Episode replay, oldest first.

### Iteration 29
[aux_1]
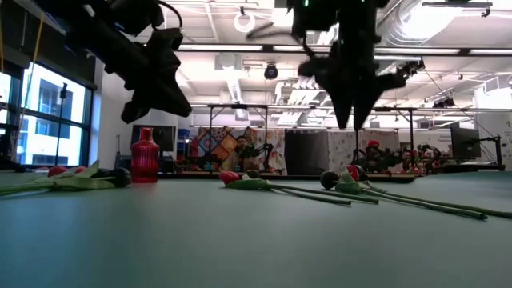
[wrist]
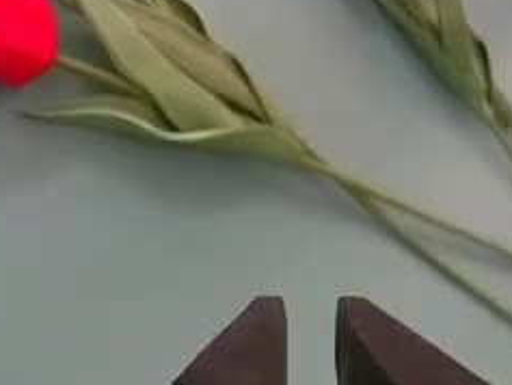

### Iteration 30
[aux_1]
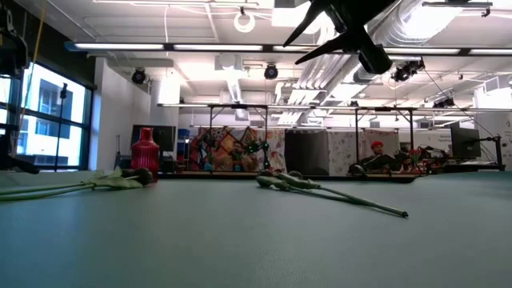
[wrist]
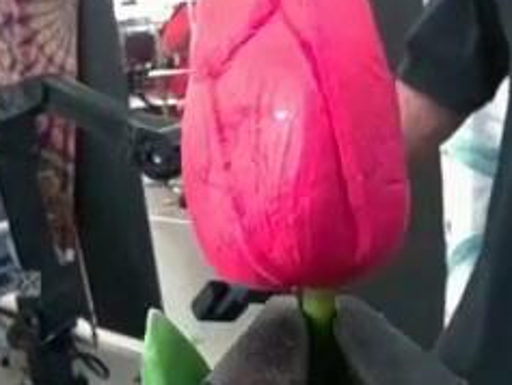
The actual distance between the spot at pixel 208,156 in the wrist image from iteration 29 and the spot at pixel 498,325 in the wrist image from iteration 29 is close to 16.8 cm.
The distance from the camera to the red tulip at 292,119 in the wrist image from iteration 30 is 8.4 cm.

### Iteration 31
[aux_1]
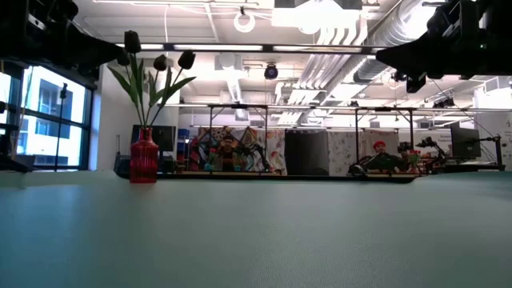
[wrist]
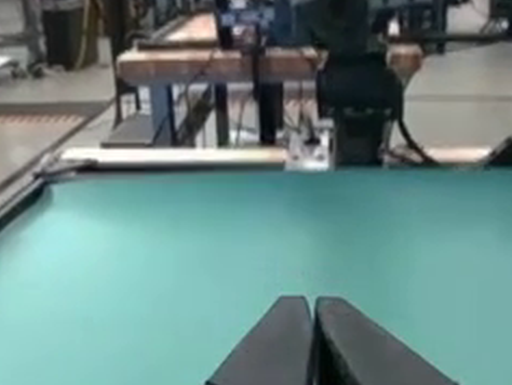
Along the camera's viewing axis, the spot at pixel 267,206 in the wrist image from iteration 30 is 8.7 cm out.
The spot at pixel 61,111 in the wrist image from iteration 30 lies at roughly 82.1 cm from the camera.
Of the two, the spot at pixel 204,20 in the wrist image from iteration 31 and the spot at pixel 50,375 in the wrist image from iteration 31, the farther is the spot at pixel 204,20 in the wrist image from iteration 31.
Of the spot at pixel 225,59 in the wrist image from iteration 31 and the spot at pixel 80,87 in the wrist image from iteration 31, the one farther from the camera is the spot at pixel 80,87 in the wrist image from iteration 31.
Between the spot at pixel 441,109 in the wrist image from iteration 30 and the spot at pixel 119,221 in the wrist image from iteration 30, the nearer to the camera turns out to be the spot at pixel 441,109 in the wrist image from iteration 30.
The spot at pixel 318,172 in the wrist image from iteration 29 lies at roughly 29.0 cm from the camera.
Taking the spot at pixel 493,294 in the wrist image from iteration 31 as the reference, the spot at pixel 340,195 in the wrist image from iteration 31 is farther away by 20.9 cm.
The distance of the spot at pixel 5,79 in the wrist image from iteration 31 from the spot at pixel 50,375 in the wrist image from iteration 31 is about 560.2 cm.
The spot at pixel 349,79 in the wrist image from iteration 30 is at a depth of 8.3 cm.
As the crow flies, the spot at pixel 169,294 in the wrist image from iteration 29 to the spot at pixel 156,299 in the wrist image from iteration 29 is 0.5 cm.
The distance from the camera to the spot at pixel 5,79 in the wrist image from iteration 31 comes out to 563.9 cm.
